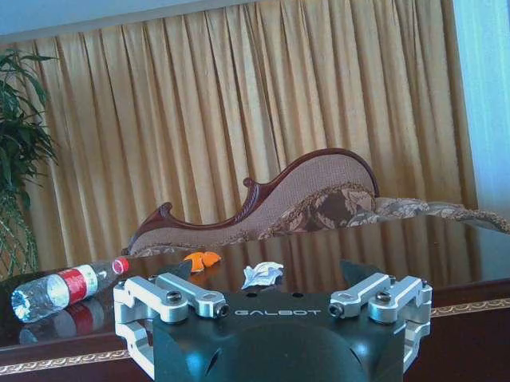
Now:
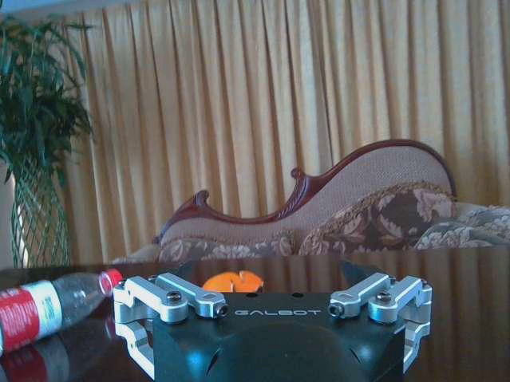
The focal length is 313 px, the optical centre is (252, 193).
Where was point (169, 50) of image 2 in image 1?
[125, 75]
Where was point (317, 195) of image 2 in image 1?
[267, 200]
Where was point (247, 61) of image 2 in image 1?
[198, 83]
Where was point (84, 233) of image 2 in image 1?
[48, 253]
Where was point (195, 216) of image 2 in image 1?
[160, 226]
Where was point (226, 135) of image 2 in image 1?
[183, 151]
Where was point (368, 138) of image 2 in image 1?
[309, 147]
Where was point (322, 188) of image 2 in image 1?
[270, 193]
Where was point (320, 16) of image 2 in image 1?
[260, 44]
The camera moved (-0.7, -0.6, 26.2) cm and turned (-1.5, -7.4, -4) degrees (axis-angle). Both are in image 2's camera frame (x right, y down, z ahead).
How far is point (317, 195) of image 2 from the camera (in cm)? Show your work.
Same point in image 1: (267, 200)
Lens distortion: small
Corrected for the turn = (267, 200) rotated by (1.5, 7.4, 4) degrees = (308, 194)
Disparity in x = 308 - 317 = -9 px, too small to triangulate
Depth by eye: about 173.8 cm
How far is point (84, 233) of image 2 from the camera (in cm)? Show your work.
Same point in image 1: (48, 253)
Lens distortion: small
Corrected for the turn = (48, 253) rotated by (1.5, 7.4, 4) degrees = (99, 229)
Disparity in x = 99 - 84 = 15 px
Pixels from centre = 99 - 252 = -153 px
Depth = (focal length * move right - pixels from centre * move ahead) / disparity = (313 * (-0.7) - (-153) * 26.2) / 15 = (-219.1 - (-4008.6)) / 15 = 3789.5 / 15 = 252.6 cm
